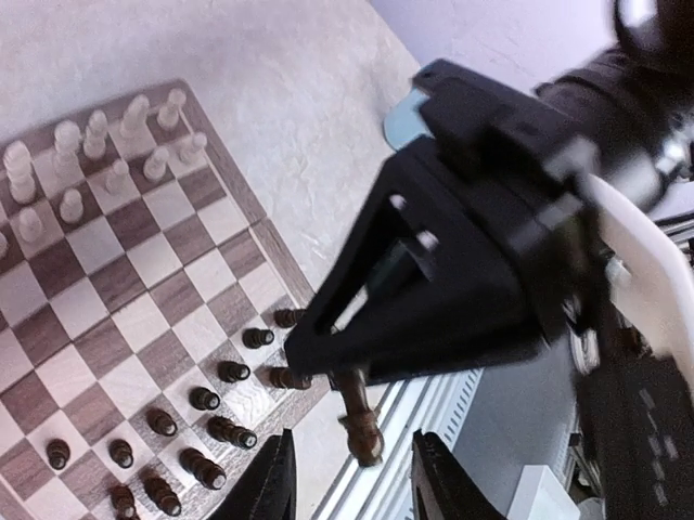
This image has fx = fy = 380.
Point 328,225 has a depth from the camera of 14.8 inches.
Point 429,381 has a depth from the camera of 16.3 inches.
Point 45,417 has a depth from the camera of 6.4 inches.
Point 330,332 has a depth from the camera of 4.9 inches.
